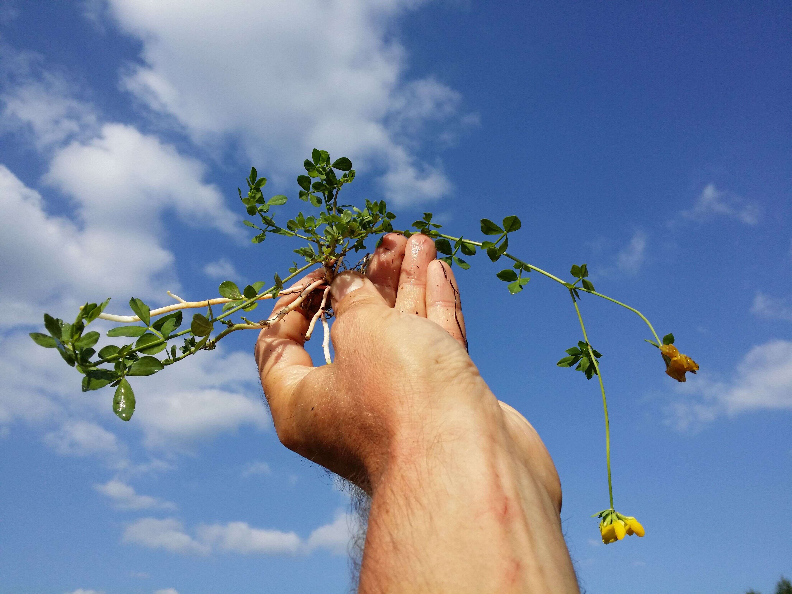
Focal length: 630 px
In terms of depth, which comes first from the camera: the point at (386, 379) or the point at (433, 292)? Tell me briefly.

Looks like the point at (386, 379).

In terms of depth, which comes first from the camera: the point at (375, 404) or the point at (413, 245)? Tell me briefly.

Looks like the point at (375, 404).

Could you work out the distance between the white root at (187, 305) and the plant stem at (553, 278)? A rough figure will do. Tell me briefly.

Somewhere around 18 cm.

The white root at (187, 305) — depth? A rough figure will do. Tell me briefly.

I'd estimate 30 cm.

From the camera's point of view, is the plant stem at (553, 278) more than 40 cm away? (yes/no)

No

